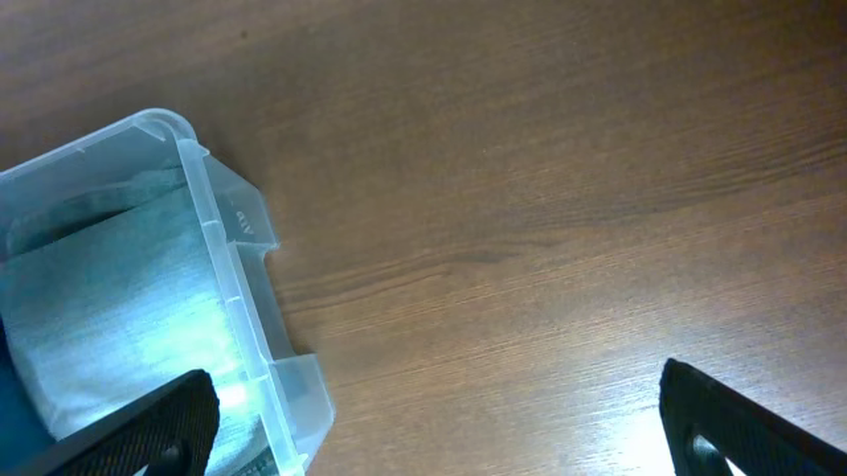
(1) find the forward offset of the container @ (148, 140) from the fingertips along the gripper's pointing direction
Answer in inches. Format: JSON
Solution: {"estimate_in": 9.0}
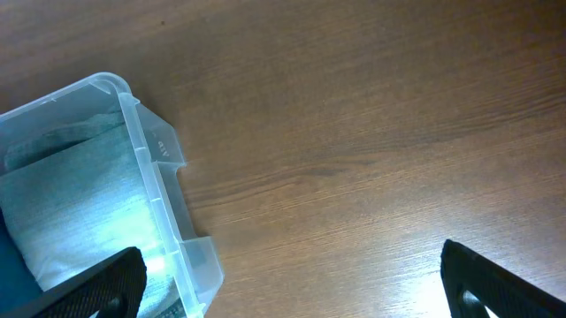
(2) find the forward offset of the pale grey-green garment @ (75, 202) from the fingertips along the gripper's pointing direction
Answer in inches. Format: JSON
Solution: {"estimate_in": 9.2}
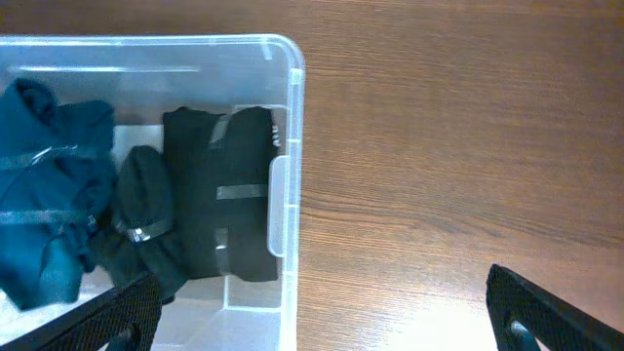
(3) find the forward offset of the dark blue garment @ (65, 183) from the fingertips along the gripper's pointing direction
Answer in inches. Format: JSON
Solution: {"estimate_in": 8.3}
